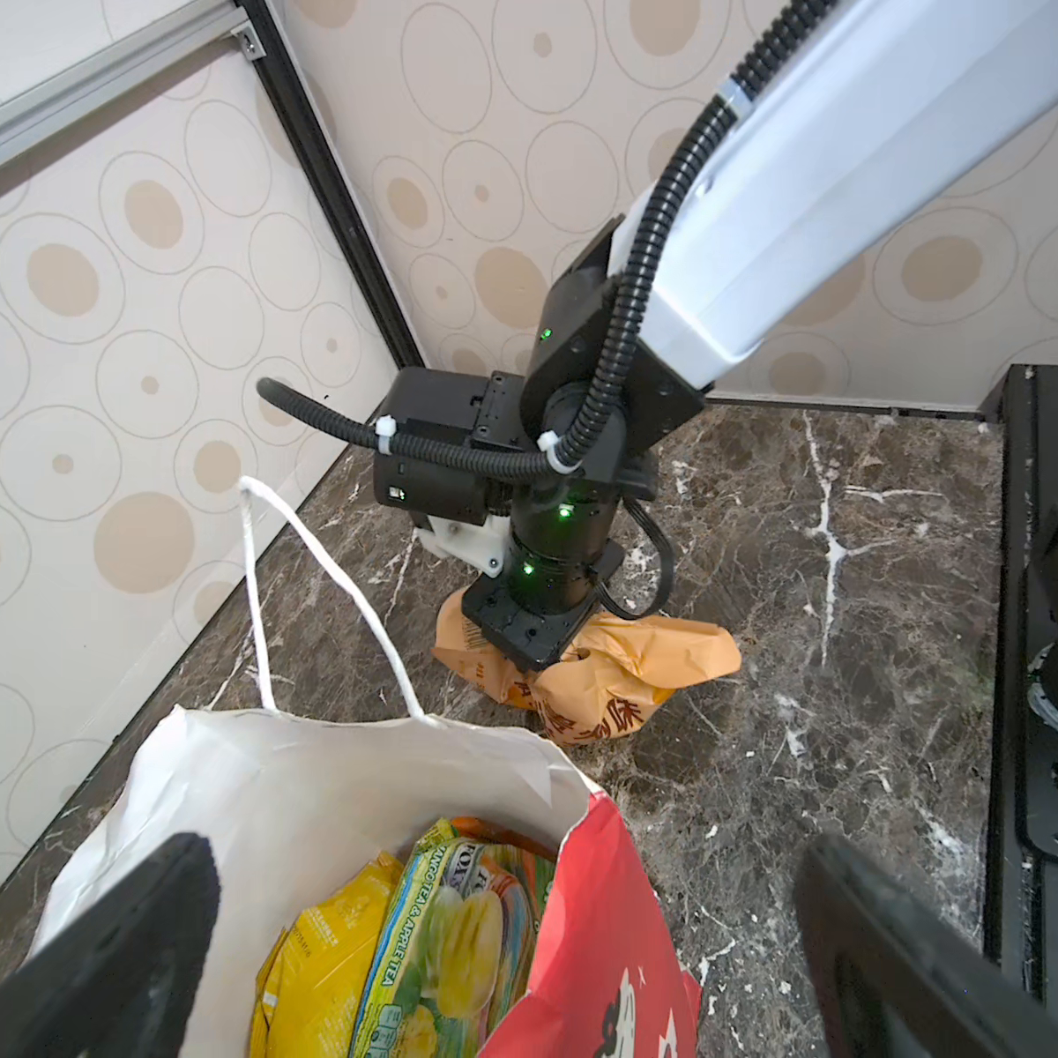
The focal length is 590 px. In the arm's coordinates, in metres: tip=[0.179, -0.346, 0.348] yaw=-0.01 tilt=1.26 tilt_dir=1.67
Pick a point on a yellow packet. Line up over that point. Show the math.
Yellow packet: at (311, 979)
Going straight down, the gripper lands at: (656, 1028)
Gap right in the image: about -0.172 m
Gap up in the image: about 0.029 m
Image right, in the arm's axes = (cos(yaw), sin(yaw)) = (cos(-0.01), sin(-0.01)) = (1.000, -0.010)
Image up, in the arm's axes = (-sin(yaw), cos(yaw)) = (0.010, 1.000)
Move = gap right * image right + gap up * image up = -0.172 * (1.000, -0.010) + 0.029 * (0.010, 1.000) = (-0.172, 0.031) m
Goal = tip + move = (0.179, -0.346) + (-0.172, 0.031) = (0.007, -0.315) m
Length of the move = sqrt((-0.172)^2 + 0.031^2) = 0.175 m
Already lined up (within 0.02 m)? 0.175 >= 0.02, so no
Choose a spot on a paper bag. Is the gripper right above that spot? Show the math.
Paper bag: at (629, 663)
Going straight down, the gripper lands at: (656, 1028)
Gap right in the image: about 0.008 m (measured in the arm's xy plane; from this camera angle, the point appears left of the landing spot)
Gap up in the image: about 0.182 m
Image right, in the arm's axes = (cos(yaw), sin(yaw)) = (cos(-0.01), sin(-0.01)) = (1.000, -0.010)
Image up, in the arm's axes = (-sin(yaw), cos(yaw)) = (0.010, 1.000)
Move = gap right * image right + gap up * image up = 0.008 * (1.000, -0.010) + 0.182 * (0.010, 1.000) = (0.010, 0.182) m
Goal = tip + move = (0.179, -0.346) + (0.010, 0.182) = (0.189, -0.164) m
Length of the move = sqrt(0.010^2 + 0.182^2) = 0.182 m
Lined up (within 0.02 m)? 0.182 >= 0.02, so no
